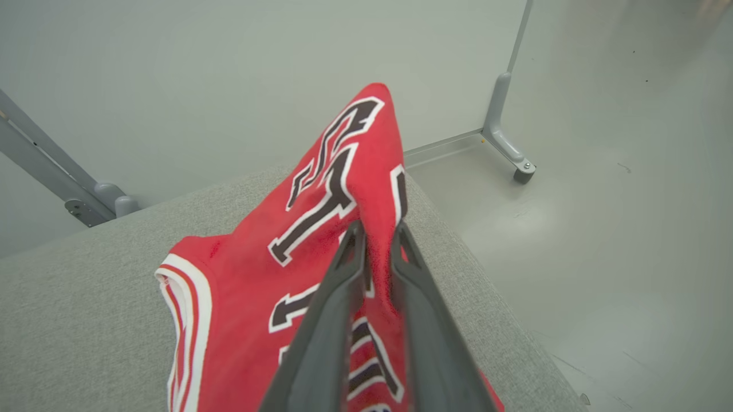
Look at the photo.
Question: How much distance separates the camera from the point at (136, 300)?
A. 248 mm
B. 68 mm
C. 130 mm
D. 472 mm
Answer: A.

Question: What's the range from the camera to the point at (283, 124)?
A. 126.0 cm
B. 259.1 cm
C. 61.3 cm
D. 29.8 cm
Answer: C.

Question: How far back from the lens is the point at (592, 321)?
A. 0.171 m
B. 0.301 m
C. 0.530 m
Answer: C.

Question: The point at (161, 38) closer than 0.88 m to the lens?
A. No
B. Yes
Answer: B.

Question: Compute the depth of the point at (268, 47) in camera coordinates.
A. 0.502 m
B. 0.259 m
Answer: A.

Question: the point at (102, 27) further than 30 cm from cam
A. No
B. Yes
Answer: B.

